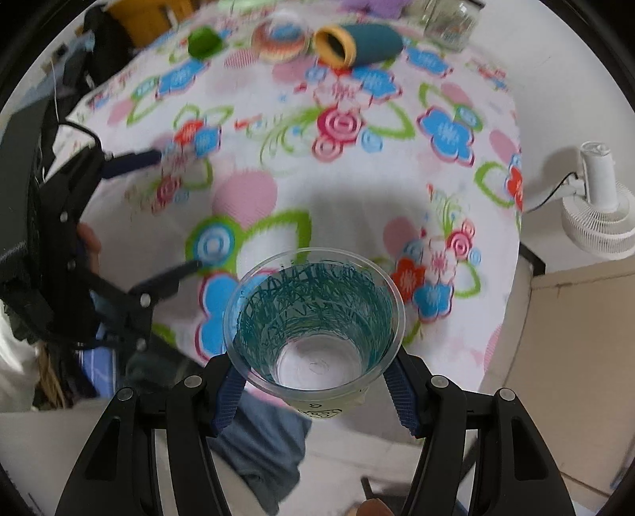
camera range to the spot at (157, 193) (centimeters): 20.2
proximity winner the spot at (129, 166) vs the spot at (399, 459): spot at (129, 166)
depth order the spot at (180, 291) vs the spot at (145, 305) - farther: spot at (180, 291)
